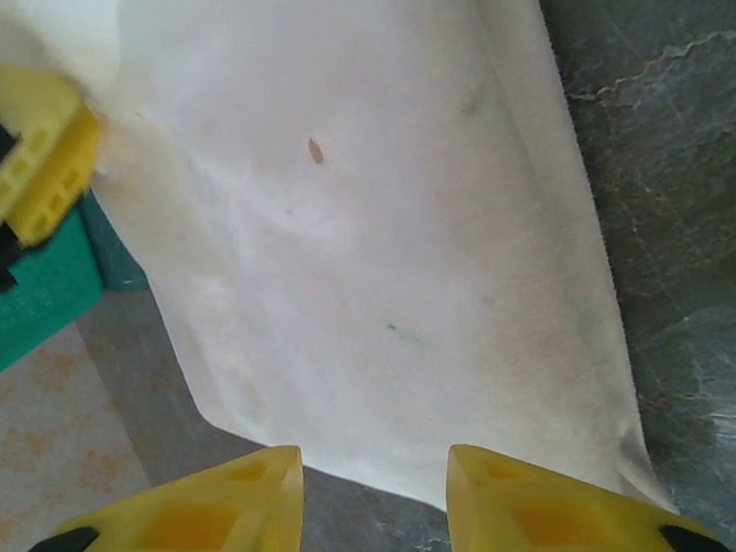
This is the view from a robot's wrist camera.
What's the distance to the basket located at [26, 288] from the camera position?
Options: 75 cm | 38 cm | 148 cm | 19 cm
38 cm

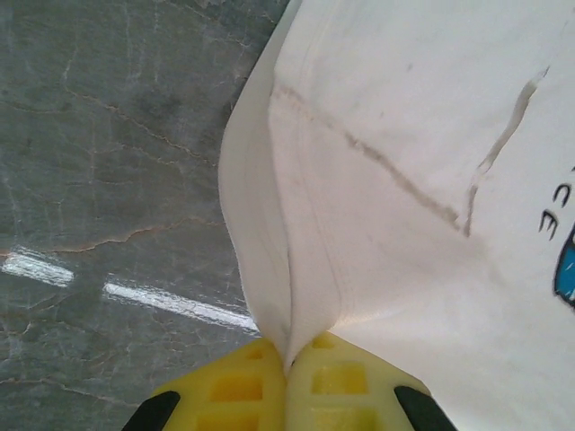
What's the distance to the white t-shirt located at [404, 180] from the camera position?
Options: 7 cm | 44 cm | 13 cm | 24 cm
24 cm

